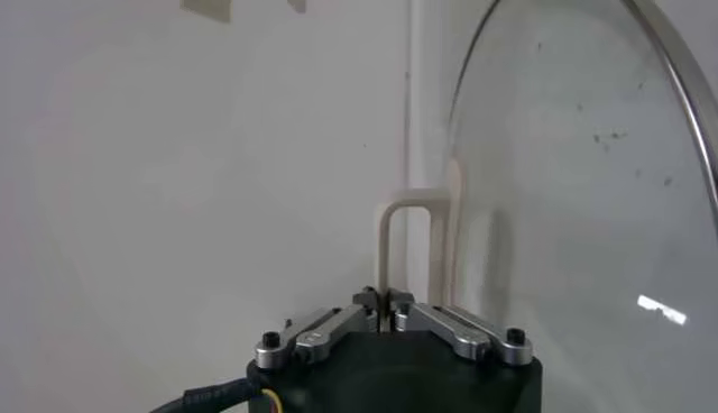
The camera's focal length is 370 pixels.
In this image, the depth of the surface at (300, 300) is roughly 66 centimetres.
A straight line from the surface at (38, 130) to the surface at (599, 167) would be 72 centimetres long.
The surface at (458, 149) has a depth from the camera of 31 centimetres.
Along the camera's viewing axis, the surface at (28, 53) is 53 centimetres out.
The actual distance between the surface at (300, 300) and the surface at (28, 53) is close to 55 centimetres.
